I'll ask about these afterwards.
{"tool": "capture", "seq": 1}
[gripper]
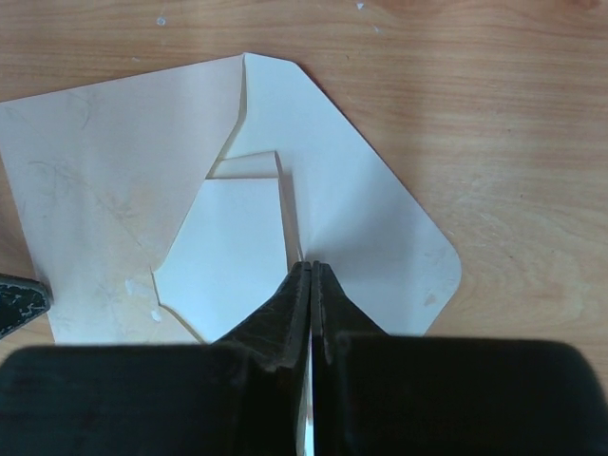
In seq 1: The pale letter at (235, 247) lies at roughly 153 mm from the camera.
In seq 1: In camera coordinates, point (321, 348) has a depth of 72 mm.
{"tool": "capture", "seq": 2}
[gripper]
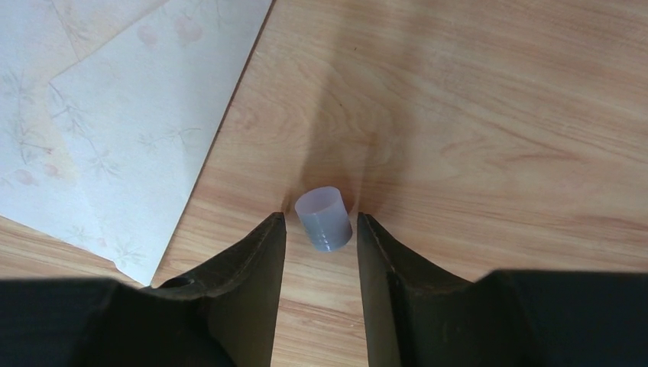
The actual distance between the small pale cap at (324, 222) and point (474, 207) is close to 68 mm.
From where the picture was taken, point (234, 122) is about 134 mm away.
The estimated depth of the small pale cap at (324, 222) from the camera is 134 mm.
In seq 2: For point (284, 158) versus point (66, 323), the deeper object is point (284, 158).
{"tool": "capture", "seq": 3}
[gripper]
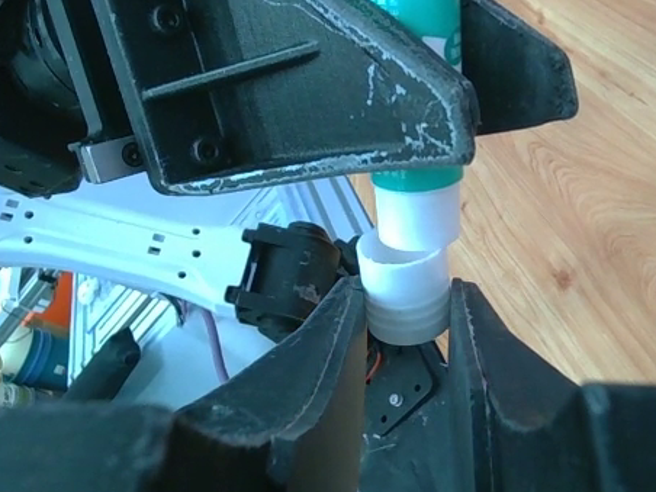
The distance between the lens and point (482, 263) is 511 mm.
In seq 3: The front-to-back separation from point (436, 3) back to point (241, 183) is 30 mm.
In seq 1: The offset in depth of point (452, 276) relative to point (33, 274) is -41 mm.
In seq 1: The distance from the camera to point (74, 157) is 162 mm.
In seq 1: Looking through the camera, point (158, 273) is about 164 mm away.
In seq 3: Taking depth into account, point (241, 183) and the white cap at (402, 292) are 41 mm apart.
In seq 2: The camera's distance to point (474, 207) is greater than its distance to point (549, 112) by 23 mm.
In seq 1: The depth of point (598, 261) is 130 mm.
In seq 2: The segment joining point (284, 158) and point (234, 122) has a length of 25 mm.
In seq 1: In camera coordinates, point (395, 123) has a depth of 133 mm.
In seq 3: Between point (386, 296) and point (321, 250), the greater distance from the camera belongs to point (321, 250).
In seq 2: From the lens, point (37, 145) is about 142 mm away.
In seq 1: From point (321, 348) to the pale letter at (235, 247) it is 87 mm.
